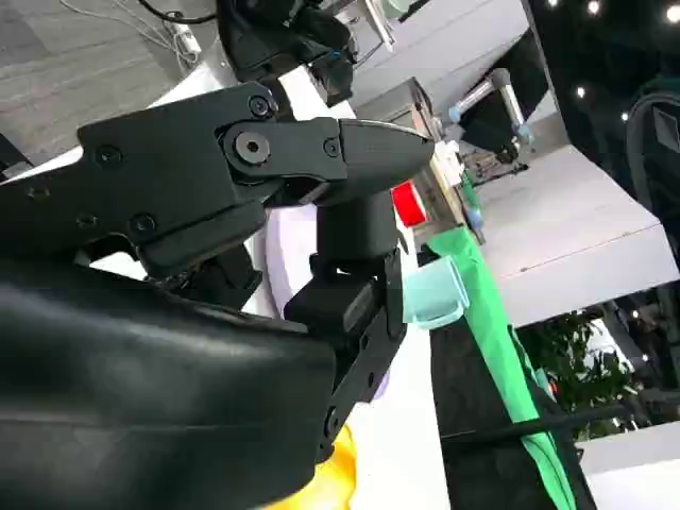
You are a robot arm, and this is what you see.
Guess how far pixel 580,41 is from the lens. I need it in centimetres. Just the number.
337.9

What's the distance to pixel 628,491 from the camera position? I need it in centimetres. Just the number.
184.0

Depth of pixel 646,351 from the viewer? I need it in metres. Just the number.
4.578

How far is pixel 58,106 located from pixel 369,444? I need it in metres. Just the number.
1.215

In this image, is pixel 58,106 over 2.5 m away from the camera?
no

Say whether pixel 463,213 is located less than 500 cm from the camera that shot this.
yes

